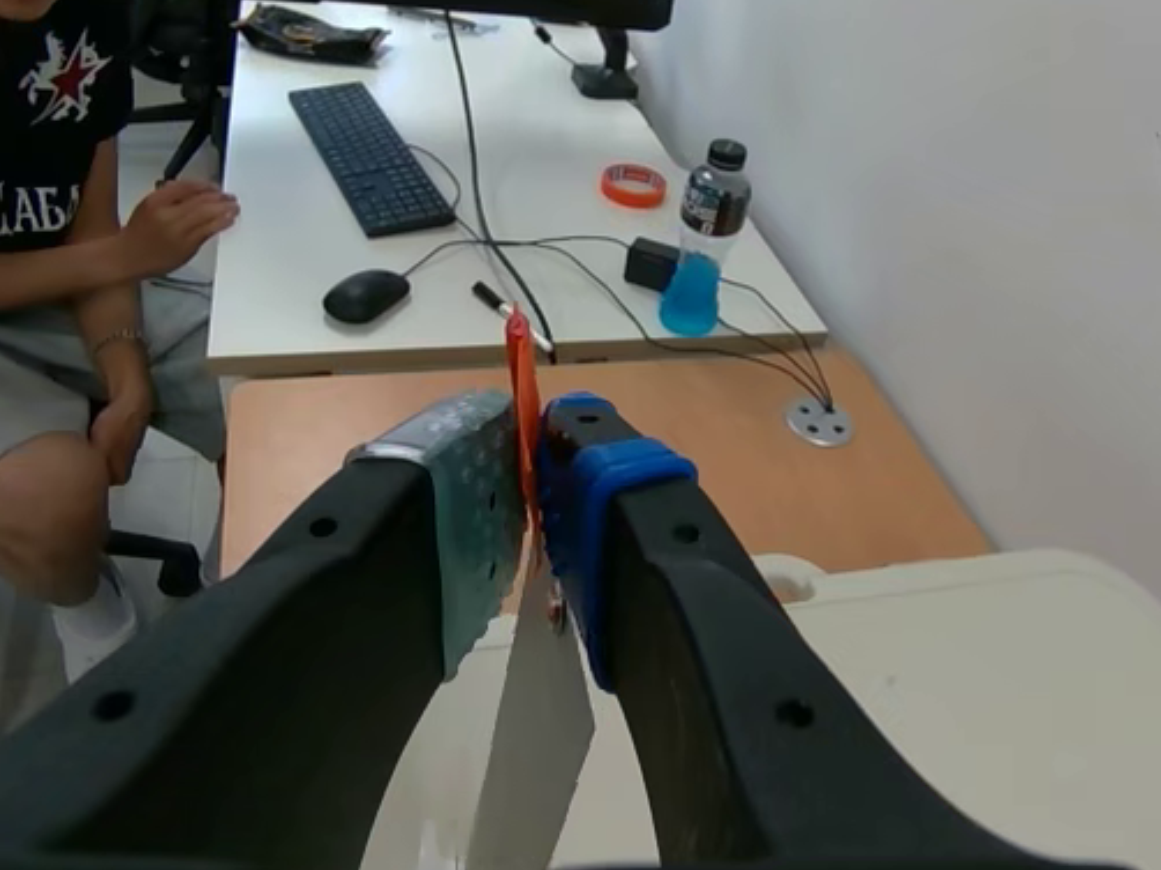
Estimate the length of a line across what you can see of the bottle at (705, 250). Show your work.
Physical span ~ 22.1 cm
Edges: (688, 334), (729, 141)
Apparent span = sqrt((729 - 688)**2 + (334 - 141)**2) = 197 px
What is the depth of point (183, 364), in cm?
112.3
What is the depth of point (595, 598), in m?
0.10
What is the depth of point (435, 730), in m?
0.42
